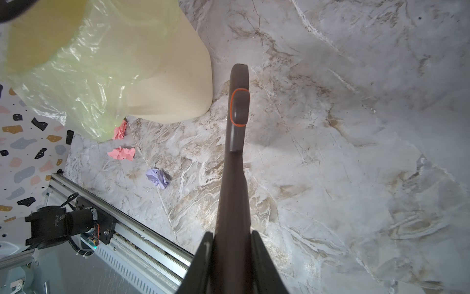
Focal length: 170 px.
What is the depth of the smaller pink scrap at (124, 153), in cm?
53.6
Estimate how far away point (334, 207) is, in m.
0.286
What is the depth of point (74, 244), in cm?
52.6
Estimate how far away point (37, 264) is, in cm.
60.5
